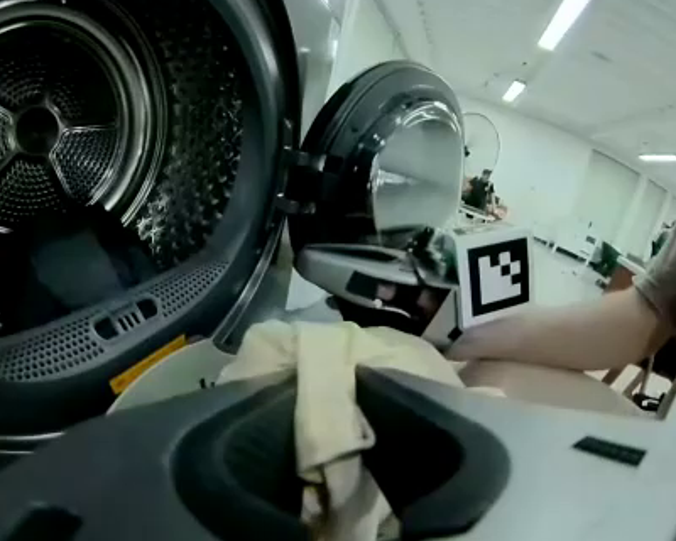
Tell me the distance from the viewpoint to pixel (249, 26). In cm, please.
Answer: 17.0 centimeters
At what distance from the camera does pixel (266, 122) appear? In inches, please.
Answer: 10.4 inches
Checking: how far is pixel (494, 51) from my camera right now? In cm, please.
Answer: 250.5 centimeters
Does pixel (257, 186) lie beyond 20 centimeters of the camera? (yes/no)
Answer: yes
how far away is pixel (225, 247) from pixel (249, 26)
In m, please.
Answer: 0.276 meters
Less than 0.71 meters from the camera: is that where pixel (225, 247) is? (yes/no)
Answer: yes
